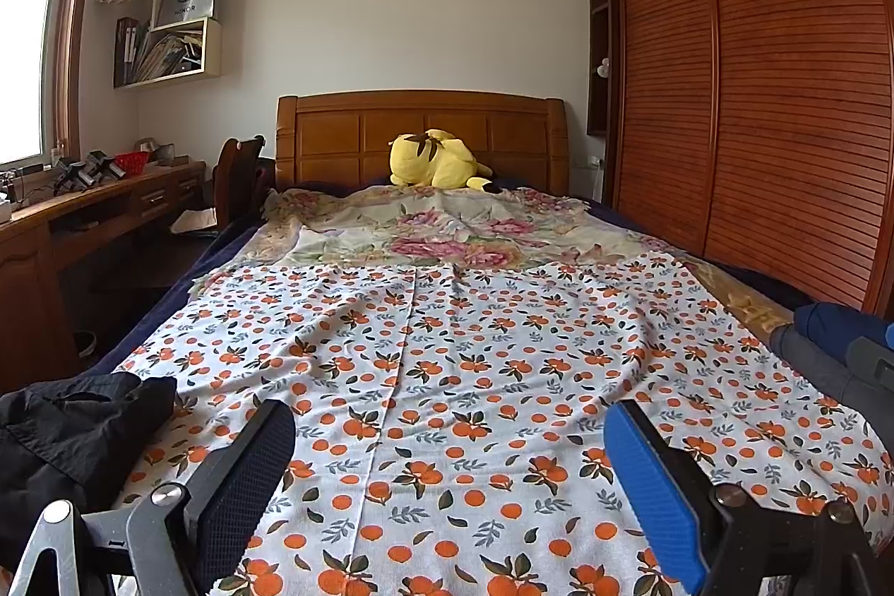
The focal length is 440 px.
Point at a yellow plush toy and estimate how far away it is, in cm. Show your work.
Location: (433, 157)
Endpoints: (390, 158), (475, 159)
Apparent size = sqrt((475 - 390)^2 + (159 - 158)^2) = 85 px
Actual size: about 35.7 cm
Distance = focal length * actual size / apparent size = 440 * 35.7 / 85 = 184.8 cm
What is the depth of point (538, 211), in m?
1.643
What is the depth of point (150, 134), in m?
1.747
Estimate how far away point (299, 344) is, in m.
0.648
